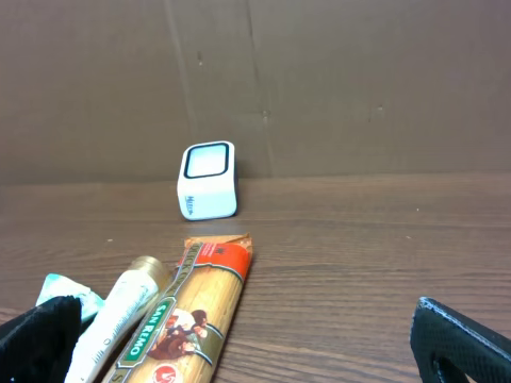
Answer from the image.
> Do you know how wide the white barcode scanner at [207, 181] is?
Around 90 mm.
